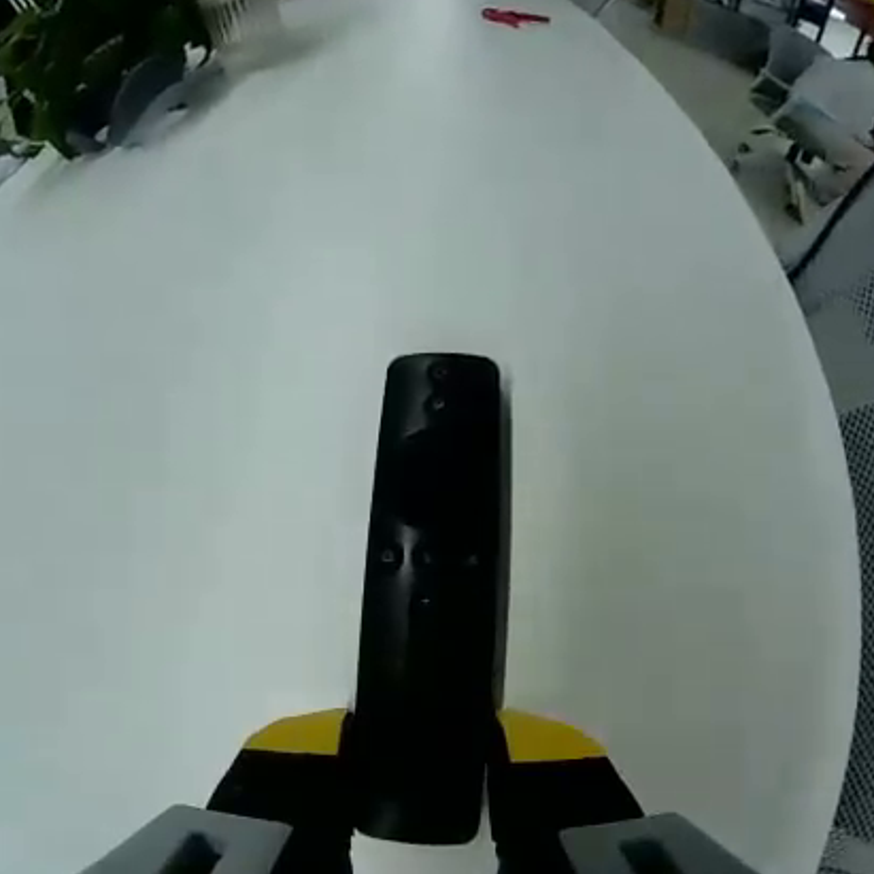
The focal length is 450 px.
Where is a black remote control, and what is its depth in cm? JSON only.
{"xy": [419, 730], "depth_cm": 10.1}
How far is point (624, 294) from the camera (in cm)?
16.7
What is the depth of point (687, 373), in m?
0.154
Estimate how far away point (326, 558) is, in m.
0.143
